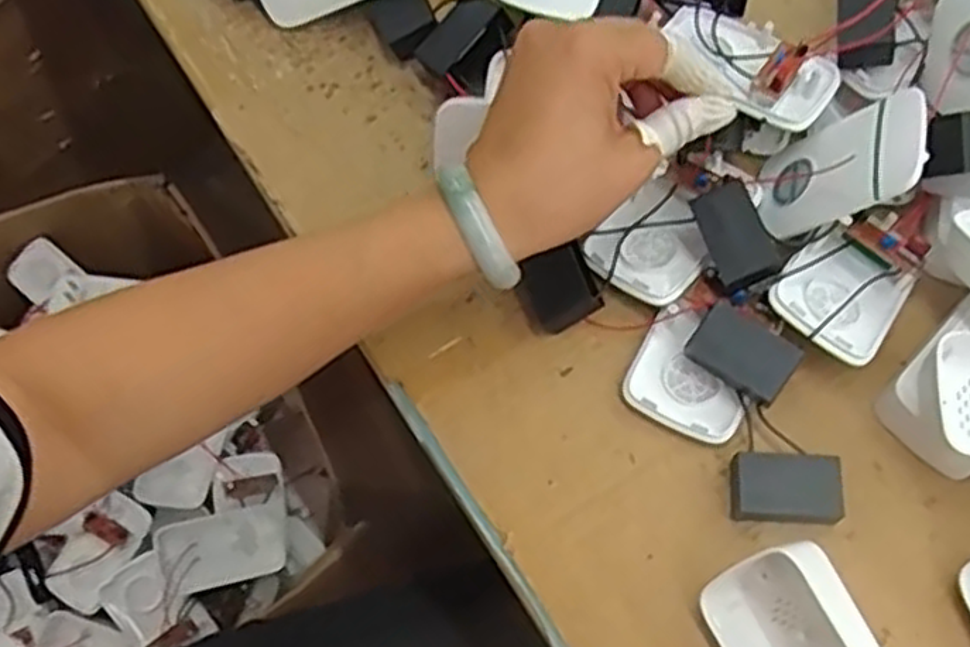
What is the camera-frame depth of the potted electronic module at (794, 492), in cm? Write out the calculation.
Edges: (729, 485), (843, 490)
Real size across the line of sight ≈ 5.3 cm
Size in pixels = √((843 - 729)² + (490 - 485)²) = 114 px
Focal length ≈ 900 px
Distance = focal length · real size / size in pixels = 900 · 5.3 / 114 = 41.8 cm
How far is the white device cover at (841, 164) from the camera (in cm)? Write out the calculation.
Edges: (758, 213), (928, 127)
Real size across the line of sight ≈ 9.2 cm
Size in pixels = √((928 - 758)² + (213 - 127)²) = 191 px
Distance = focal length · real size / size in pixels = 900 · 9.2 / 191 = 43.4 cm
